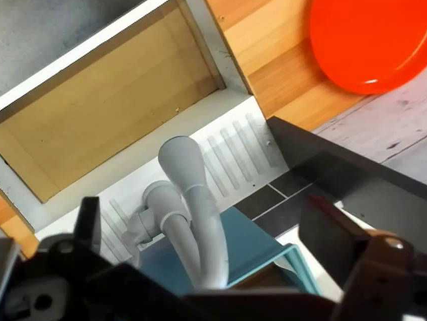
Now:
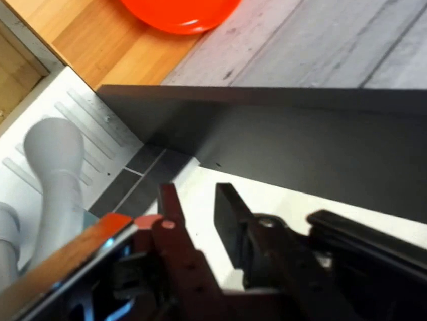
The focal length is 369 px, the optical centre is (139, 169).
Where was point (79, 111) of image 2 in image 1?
[249, 131]
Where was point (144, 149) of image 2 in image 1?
[289, 175]
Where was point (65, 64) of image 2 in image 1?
[250, 93]
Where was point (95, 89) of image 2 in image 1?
[267, 118]
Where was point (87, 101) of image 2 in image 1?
[258, 125]
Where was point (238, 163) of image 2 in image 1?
[382, 221]
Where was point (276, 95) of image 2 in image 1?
out of view
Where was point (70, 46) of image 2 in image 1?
[260, 81]
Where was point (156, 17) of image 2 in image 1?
[338, 74]
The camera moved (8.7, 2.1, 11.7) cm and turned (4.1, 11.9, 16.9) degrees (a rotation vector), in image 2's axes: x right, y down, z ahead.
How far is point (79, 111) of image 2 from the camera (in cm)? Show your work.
In image 1: (249, 131)
Lens distortion: small
With the camera's turn undone = (249, 131) rotated by (-4.1, -11.9, -16.9) degrees = (159, 140)
Shift in x = 159 − 79 = 80 px
Pixels from centre = 159 − 139 = 20 px
Depth = (focal length × move right − pixels from centre × move ahead) ÷ shift = (369 × 8.7 − 20 × 11.7) ÷ 80 = (3210.3 − 234) ÷ 80 = 2976.3 ÷ 80 = 37.2 cm
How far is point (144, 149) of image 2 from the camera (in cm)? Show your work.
In image 1: (289, 175)
Lens distortion: small
With the camera's turn undone = (289, 175) rotated by (-4.1, -11.9, -16.9) degrees = (206, 170)
Shift in x = 206 − 144 = 62 px
Pixels from centre = 206 − 139 = 67 px
Depth = (focal length × move right − pixels from centre × move ahead) ÷ shift = (369 × 8.7 − 67 × 11.7) ÷ 62 = (3210.3 − 783.9) ÷ 62 = 2426.4 ÷ 62 = 39.1 cm
